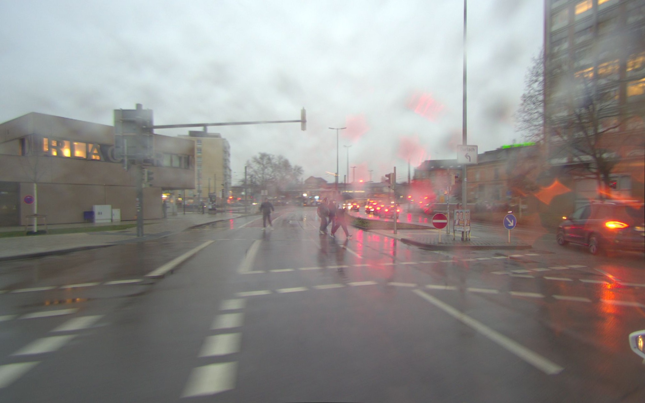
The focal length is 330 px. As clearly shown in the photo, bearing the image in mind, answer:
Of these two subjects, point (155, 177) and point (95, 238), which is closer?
point (95, 238)

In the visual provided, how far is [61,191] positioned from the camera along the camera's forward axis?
24156 millimetres

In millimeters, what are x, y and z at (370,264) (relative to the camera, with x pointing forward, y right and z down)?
(13005, 1786, 2305)

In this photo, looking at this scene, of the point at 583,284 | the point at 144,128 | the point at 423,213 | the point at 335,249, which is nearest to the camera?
the point at 583,284

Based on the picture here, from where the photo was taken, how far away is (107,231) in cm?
1637

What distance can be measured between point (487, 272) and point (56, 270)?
91.4 ft

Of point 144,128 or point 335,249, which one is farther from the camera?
point 144,128

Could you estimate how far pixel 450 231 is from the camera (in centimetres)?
1256

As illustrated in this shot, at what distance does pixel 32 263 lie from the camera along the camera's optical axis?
888 inches

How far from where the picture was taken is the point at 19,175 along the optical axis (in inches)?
874

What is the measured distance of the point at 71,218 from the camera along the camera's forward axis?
24.6 meters

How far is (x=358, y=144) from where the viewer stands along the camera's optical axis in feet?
230

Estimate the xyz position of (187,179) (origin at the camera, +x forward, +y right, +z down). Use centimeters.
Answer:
(3310, -1372, -235)

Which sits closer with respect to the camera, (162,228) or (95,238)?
(95,238)

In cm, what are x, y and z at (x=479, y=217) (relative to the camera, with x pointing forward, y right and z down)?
(1226, 573, 48)

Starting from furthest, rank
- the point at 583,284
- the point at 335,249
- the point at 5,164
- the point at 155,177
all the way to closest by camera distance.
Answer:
the point at 155,177
the point at 5,164
the point at 335,249
the point at 583,284

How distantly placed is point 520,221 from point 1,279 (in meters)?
30.0

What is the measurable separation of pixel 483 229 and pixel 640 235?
465 centimetres

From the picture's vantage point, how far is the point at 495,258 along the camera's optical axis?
13217 mm

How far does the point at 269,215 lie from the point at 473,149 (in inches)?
440

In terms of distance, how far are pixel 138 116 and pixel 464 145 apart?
15.1 m

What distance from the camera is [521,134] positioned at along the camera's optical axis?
12841 mm

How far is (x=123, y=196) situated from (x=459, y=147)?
2668 centimetres
